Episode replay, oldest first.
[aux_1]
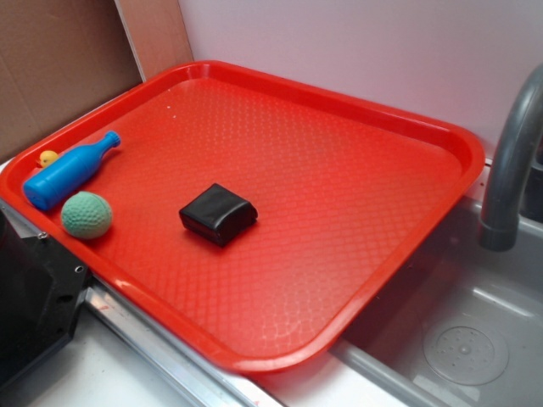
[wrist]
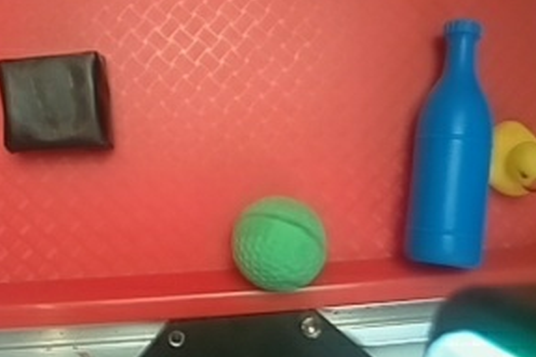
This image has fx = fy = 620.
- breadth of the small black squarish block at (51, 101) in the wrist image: 2 inches
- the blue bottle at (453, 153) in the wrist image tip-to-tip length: 4 inches
